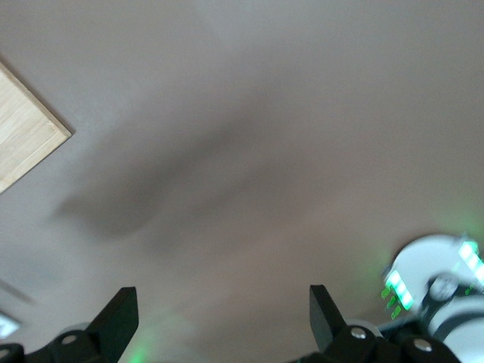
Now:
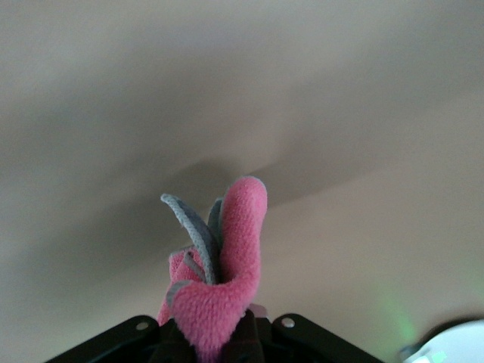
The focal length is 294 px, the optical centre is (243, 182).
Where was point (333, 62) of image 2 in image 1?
[269, 82]
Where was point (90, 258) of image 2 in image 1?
[161, 207]
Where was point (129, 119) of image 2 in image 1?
[176, 124]
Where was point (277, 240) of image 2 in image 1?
[264, 187]
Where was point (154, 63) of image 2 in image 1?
[185, 96]
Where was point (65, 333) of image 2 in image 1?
[150, 263]
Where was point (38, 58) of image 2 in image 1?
[135, 102]
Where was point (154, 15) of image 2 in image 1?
[182, 75]
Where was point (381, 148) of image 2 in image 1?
[309, 123]
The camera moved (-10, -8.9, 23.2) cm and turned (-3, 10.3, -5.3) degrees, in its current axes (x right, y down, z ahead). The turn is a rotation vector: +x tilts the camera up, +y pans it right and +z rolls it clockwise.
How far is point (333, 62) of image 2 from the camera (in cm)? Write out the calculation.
In image 1: (269, 82)
Lens distortion: small
With the camera's turn undone = (269, 82) rotated by (3, -10.3, 5.3) degrees = (226, 65)
Shift in x = 226 - 333 = -107 px
Pixels from centre = 226 - 243 = -17 px
Depth = (focal length * move right - pixels from centre * move ahead) / shift = (294 * (-10) - (-17) * 23.2) / (-107) = (-2940 - (-394.4)) / (-107) = -2545.6 / (-107) = 23.8 cm
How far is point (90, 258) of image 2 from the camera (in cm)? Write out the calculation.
In image 1: (161, 207)
Lens distortion: small
With the camera's turn undone = (161, 207) rotated by (3, -10.3, 5.3) degrees = (99, 182)
Shift in y = 182 - 258 = -76 px
Pixels from centre = 182 - 182 = 0 px
Depth = (focal length * move down - pixels from centre * move ahead) / shift = (294 * (-8.9) - 0 * 23.2) / (-76) = (-2616.6 - 0) / (-76) = -2616.6 / (-76) = 34.4 cm
